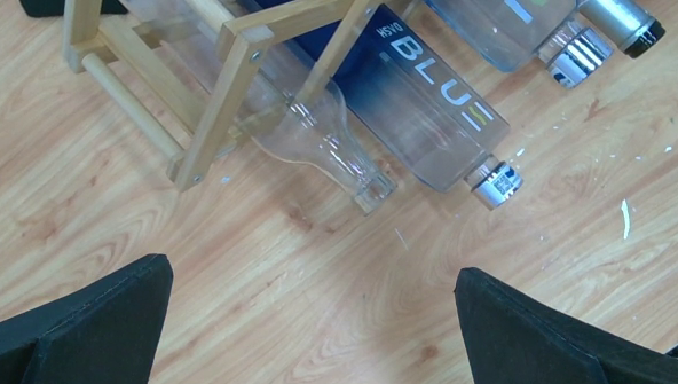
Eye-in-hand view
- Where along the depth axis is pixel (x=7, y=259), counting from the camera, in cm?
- About 47.9 centimetres
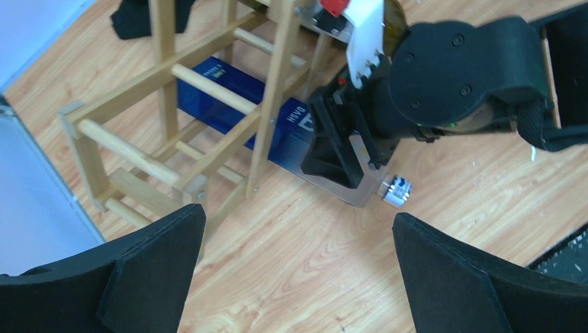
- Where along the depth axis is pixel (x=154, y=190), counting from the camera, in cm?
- About 32.5 centimetres
